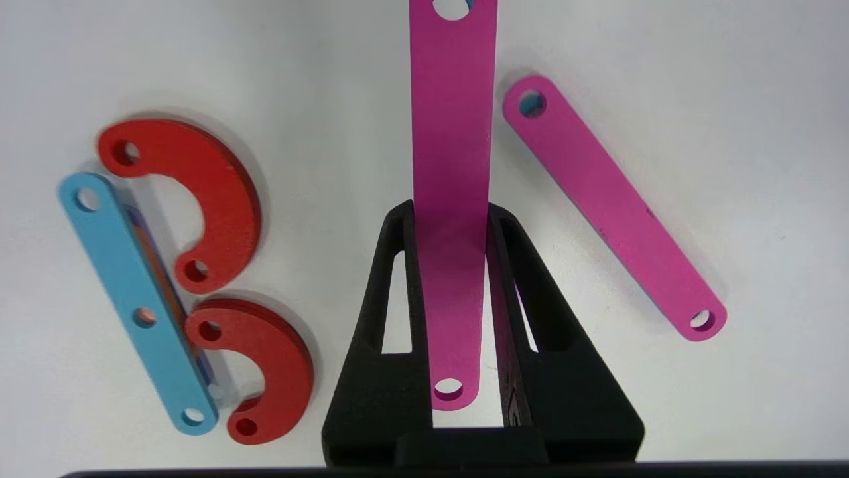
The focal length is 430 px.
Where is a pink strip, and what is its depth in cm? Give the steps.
Pixel: (552, 130)
Opposite edges: (593, 226), (636, 191)
Size in the image = sqrt((636 - 593)^2 + (226 - 191)^2) = 55 px
Physical size: about 2.0 cm
Distance from the camera = focal length * physical size / size in the image = 430 * 2.0 / 55 = 15.6 cm
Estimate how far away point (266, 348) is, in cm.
18.2
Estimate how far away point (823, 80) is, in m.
0.154
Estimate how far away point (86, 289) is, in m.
0.184
